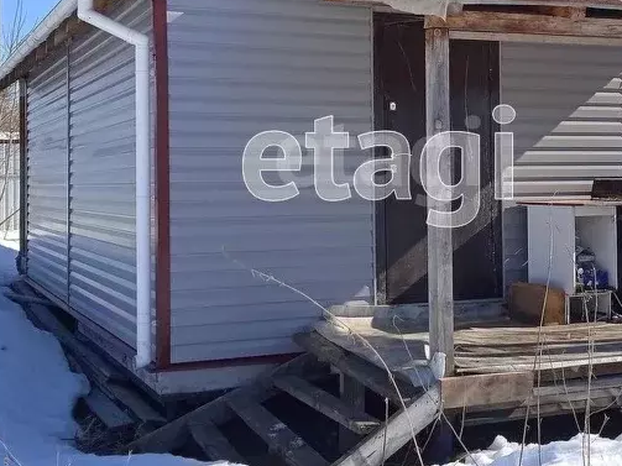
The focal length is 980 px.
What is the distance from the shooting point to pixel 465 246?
797 cm

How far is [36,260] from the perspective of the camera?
12444 mm

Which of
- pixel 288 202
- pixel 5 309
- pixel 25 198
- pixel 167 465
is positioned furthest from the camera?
pixel 25 198

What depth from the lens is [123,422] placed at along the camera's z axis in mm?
7639

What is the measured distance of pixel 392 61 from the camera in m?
7.64

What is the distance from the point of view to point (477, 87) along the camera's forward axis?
7.93 meters

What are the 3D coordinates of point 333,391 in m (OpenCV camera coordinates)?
(0.17, 1.17, 7.42)

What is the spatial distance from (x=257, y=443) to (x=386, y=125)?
2.61 m

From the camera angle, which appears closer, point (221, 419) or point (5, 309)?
point (221, 419)

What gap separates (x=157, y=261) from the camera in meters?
7.06

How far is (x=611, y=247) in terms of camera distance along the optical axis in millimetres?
7362

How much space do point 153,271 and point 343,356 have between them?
1.54 metres

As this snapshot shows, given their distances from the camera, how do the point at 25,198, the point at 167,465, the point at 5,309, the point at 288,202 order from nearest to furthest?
1. the point at 167,465
2. the point at 288,202
3. the point at 5,309
4. the point at 25,198

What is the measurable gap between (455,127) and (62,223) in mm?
4784

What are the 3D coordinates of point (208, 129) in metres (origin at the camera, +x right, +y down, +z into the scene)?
(-0.75, -0.76, 7.16)

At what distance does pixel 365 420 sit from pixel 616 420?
260 cm

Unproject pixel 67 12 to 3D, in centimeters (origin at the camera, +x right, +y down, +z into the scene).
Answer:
(-198, -180, 798)

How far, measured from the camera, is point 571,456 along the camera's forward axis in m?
5.39

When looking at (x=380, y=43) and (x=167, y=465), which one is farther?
(x=380, y=43)

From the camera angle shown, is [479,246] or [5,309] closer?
[479,246]

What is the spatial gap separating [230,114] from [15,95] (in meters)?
21.3

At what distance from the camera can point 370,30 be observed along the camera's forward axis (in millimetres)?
7492

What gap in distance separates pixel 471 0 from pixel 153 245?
295 centimetres
